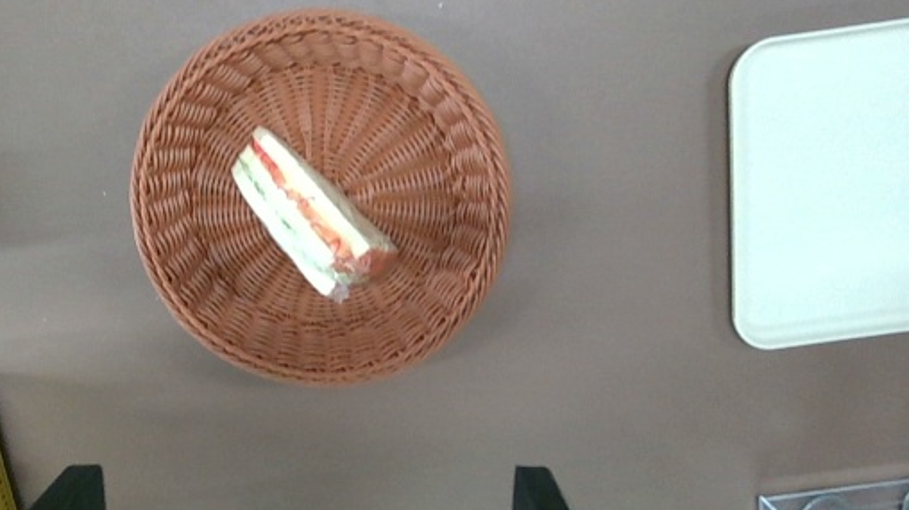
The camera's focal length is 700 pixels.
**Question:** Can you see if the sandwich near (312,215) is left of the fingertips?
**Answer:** Yes.

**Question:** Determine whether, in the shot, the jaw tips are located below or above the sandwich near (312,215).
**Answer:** Below.

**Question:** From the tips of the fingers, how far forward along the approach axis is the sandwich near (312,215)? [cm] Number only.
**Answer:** 34.4

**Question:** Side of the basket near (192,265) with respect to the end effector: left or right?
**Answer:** left

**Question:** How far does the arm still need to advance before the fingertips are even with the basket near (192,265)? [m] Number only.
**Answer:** 0.413

